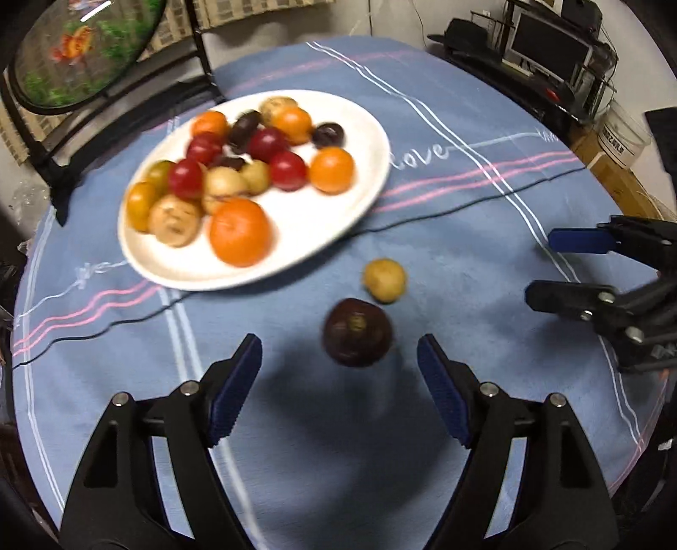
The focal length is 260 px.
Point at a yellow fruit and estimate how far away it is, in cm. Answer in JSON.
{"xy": [385, 280], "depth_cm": 15.4}
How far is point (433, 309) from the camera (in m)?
0.163
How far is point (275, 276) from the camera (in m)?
0.178
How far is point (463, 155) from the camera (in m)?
0.227
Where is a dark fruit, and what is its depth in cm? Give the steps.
Pixel: (357, 332)
Opposite edges: (324, 323), (391, 345)
Size in pixels = √((391 − 324)² + (345 − 323)²) = 71 px
True size ≈ 4.0 cm
Depth = focal length × true size / size in pixels = 260 × 4.0 / 71 = 14.6 cm
